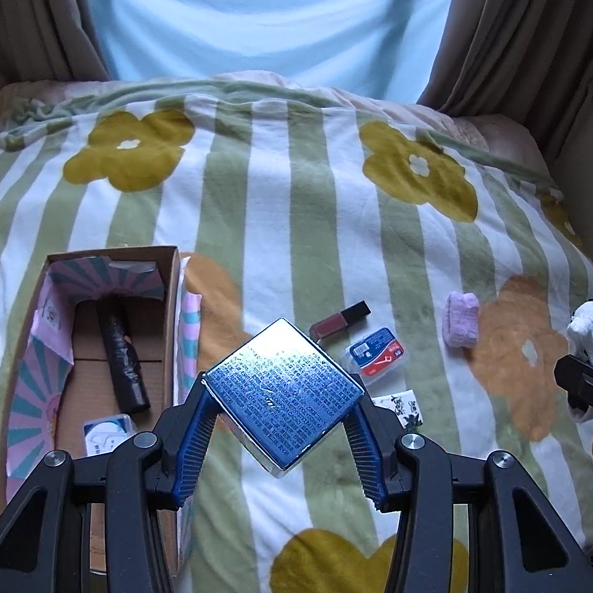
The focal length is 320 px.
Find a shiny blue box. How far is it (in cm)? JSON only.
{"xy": [281, 391], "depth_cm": 10.2}
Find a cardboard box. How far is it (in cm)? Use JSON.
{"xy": [86, 398], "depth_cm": 31.7}
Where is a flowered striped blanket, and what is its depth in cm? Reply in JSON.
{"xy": [304, 205], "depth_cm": 46.8}
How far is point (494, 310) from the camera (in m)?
0.440
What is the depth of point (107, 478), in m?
0.061
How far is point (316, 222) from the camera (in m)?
0.465
